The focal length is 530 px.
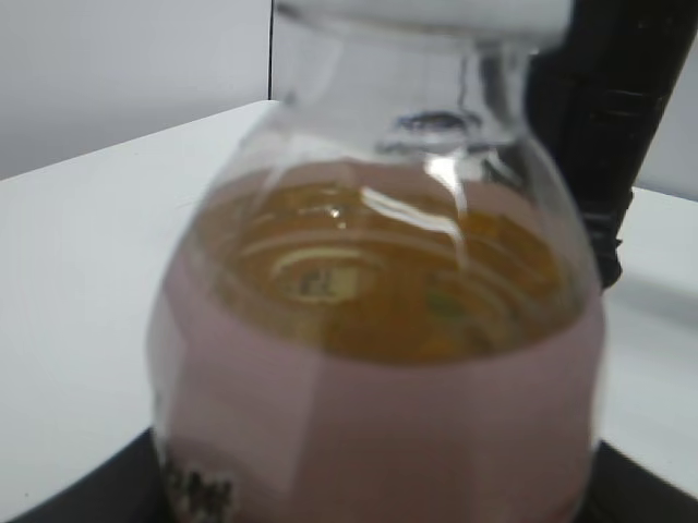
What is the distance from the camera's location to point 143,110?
2.070 ft

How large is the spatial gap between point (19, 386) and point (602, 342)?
31.5cm

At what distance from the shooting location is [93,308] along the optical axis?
30.2 centimetres

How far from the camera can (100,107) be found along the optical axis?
1.923 ft

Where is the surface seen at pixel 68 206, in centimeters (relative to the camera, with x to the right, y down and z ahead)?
(-20.9, -2.8, 40.2)

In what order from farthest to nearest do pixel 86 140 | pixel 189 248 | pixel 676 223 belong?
pixel 86 140, pixel 676 223, pixel 189 248

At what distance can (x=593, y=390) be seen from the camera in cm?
29.6

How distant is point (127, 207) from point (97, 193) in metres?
0.03

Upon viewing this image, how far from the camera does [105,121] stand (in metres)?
0.59

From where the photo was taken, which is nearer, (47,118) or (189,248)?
(189,248)

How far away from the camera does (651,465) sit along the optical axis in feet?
0.81

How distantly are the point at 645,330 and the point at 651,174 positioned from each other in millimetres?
290

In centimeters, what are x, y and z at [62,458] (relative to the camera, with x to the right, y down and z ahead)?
(-11.6, 8.7, 21.9)

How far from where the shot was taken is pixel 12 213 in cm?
38.3

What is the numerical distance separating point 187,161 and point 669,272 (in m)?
0.41

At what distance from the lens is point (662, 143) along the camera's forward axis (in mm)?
550

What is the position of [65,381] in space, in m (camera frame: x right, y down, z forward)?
(-0.133, 0.065, 0.254)

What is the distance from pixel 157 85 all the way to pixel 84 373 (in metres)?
0.46

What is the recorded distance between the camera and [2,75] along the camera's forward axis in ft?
1.63

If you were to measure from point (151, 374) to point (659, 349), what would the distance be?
0.29 meters

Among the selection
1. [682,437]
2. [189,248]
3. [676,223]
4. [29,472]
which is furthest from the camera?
[676,223]

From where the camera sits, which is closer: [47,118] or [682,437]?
[682,437]

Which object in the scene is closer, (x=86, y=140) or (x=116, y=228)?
(x=116, y=228)
